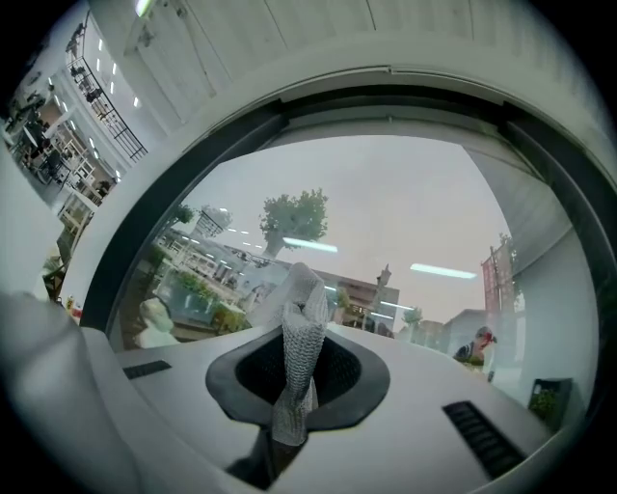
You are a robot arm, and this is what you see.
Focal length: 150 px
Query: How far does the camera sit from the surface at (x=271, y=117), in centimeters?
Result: 82.4 cm
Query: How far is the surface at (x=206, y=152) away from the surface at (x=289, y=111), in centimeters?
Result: 81.4 cm
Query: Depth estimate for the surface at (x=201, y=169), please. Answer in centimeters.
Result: 53.8 cm
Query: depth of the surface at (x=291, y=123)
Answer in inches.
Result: 39.0 in
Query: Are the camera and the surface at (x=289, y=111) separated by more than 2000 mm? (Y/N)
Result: N
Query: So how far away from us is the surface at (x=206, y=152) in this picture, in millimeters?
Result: 534 mm
